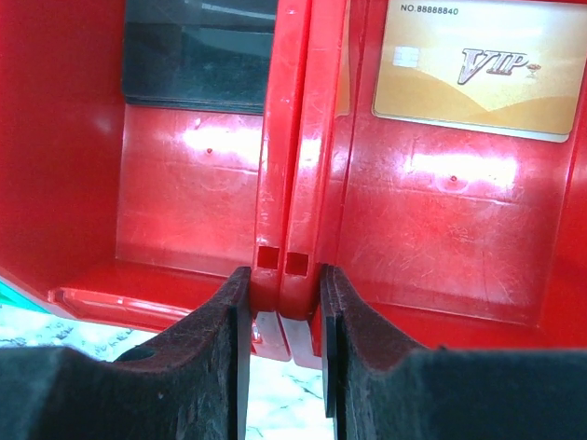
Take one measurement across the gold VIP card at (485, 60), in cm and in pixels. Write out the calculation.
Actual size ≈ 8.8 cm
Edges: (383, 46), (581, 74)
Size in the image = √((581 - 383)² + (74 - 46)²) = 200 px
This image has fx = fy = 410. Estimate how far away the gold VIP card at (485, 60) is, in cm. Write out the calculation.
Depth = focal length · actual size / size in the image = 410 · 8.8 / 200 = 18.0 cm
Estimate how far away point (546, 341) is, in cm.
18.4
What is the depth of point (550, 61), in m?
0.177
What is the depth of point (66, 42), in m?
0.171
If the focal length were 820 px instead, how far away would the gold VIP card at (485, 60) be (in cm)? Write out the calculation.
Depth = focal length · actual size / size in the image = 820 · 8.8 / 200 = 36.1 cm
